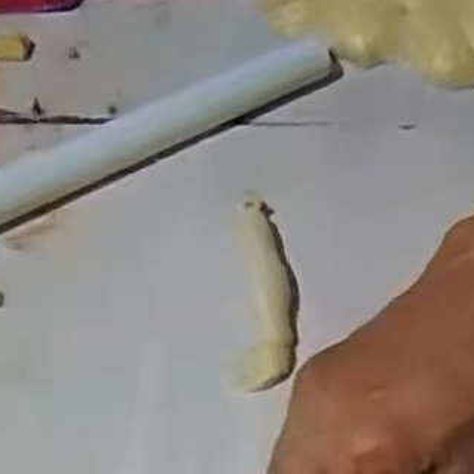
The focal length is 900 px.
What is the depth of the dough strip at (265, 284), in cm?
43.9
